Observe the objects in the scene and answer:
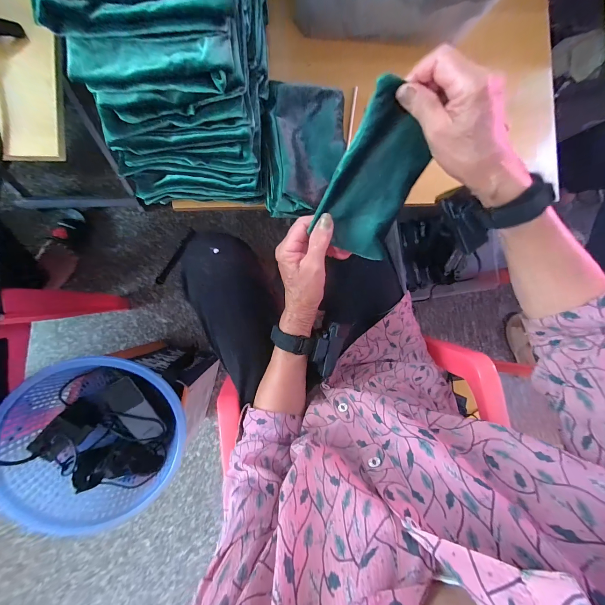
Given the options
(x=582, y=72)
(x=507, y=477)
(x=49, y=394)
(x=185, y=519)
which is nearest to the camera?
(x=507, y=477)

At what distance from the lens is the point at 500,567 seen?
0.462 ft

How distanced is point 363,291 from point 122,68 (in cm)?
45.9

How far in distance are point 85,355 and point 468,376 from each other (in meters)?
0.98

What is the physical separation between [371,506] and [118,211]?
0.97 metres

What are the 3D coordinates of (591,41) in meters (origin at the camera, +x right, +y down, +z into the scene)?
(0.539, -0.487, 0.506)

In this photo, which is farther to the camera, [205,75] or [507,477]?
[205,75]

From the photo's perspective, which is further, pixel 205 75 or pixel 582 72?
pixel 582 72

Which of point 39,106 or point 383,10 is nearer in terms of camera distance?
point 39,106

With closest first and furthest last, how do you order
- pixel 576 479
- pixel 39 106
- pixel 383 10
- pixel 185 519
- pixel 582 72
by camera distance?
1. pixel 576 479
2. pixel 39 106
3. pixel 383 10
4. pixel 582 72
5. pixel 185 519

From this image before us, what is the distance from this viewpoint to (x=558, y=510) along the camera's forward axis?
189mm

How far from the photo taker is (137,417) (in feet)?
1.61

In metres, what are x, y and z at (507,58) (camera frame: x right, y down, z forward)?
(0.385, -0.458, 0.510)

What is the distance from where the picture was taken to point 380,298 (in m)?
0.53

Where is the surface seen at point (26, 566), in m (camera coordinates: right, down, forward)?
(-0.770, 0.736, 0.758)

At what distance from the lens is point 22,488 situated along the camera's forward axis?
0.43m

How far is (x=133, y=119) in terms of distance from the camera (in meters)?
0.31

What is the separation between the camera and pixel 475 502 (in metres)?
0.20

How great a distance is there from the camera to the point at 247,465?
0.32m

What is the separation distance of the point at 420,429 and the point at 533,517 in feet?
0.30

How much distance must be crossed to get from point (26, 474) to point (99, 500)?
0.386 feet

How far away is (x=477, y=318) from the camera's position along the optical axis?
3.034 feet

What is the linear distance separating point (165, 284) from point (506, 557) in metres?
0.90
